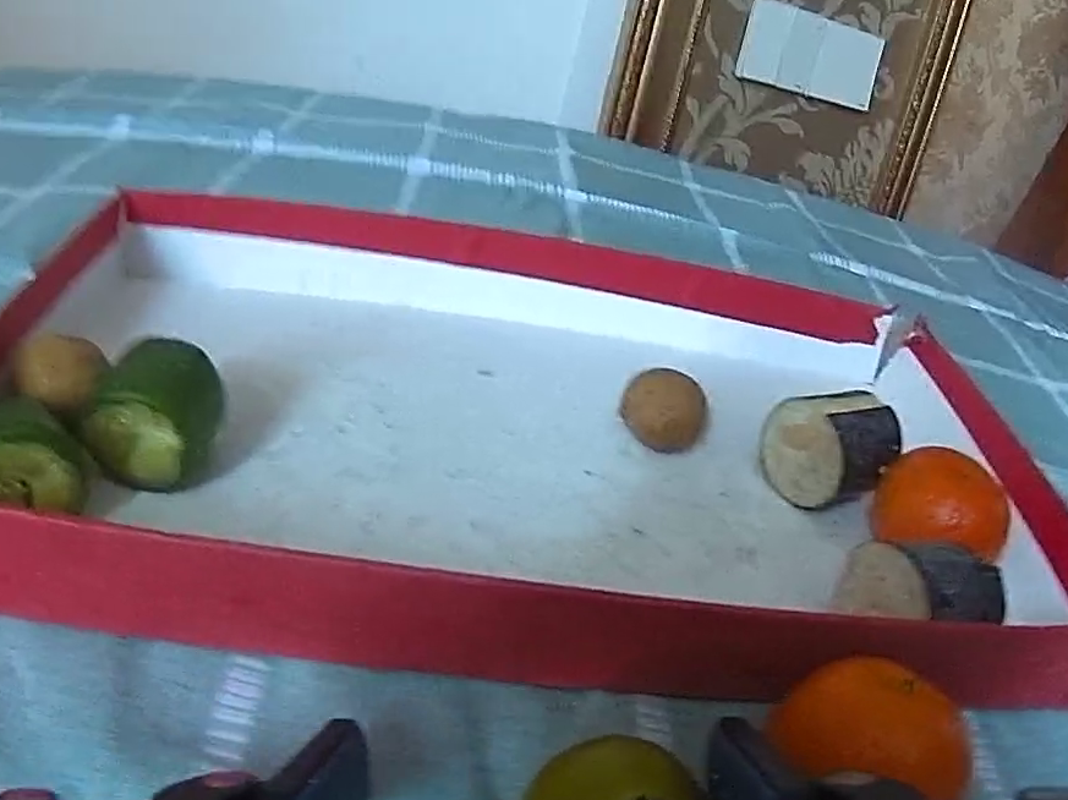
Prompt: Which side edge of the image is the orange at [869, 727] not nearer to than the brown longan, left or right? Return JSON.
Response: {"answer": "left"}

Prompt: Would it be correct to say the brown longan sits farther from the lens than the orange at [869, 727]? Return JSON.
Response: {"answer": "yes"}

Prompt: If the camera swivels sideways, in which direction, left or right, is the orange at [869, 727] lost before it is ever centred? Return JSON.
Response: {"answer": "left"}

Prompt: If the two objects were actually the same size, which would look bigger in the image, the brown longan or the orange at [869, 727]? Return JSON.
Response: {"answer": "the orange"}

